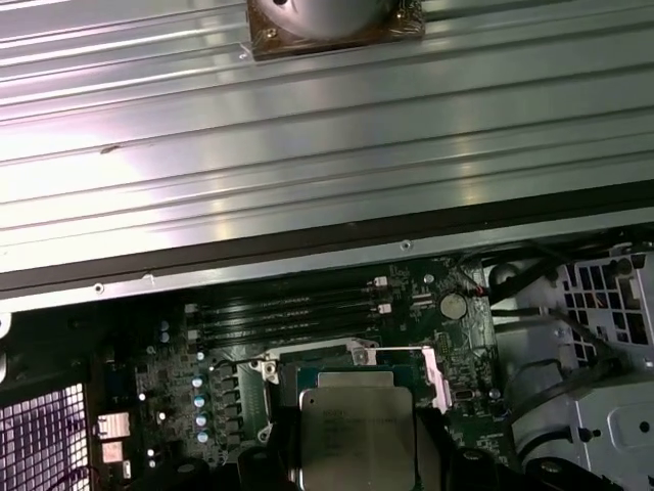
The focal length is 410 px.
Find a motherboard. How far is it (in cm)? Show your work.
Location: (230, 353)
Opposite edges: (128, 371), (495, 359)
Size in pixels = √((495 - 128)² + (371 - 359)²) = 367 px
Actual size ≈ 29.1 cm
Depth = focal length × actual size / size in pixels = 410 × 29.1 / 367 = 32.5 cm
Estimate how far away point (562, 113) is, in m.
0.360
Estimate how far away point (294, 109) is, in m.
0.369
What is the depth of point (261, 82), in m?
0.373
